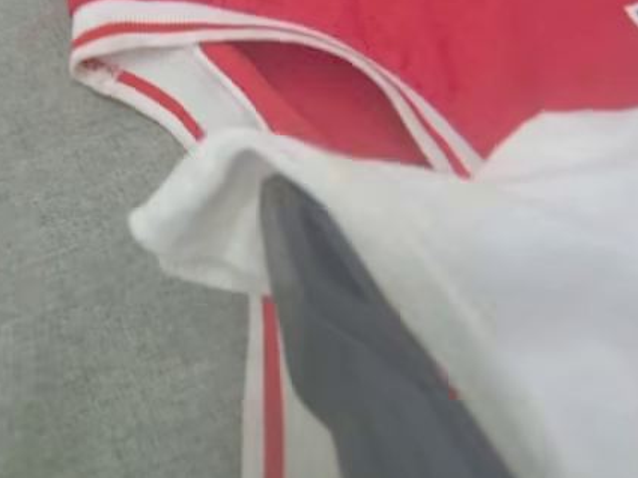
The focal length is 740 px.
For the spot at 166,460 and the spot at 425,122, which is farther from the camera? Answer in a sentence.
The spot at 425,122, it's more distant.
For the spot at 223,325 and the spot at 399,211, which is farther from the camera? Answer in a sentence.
The spot at 223,325, it's more distant.
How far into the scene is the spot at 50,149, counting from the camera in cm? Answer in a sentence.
It's 18.3 cm away.
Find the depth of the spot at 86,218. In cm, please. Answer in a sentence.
It's 17.3 cm away.
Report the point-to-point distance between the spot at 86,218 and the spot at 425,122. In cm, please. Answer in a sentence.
I'd say 8.4 cm.
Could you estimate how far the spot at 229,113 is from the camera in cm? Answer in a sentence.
I'd say 17.6 cm.
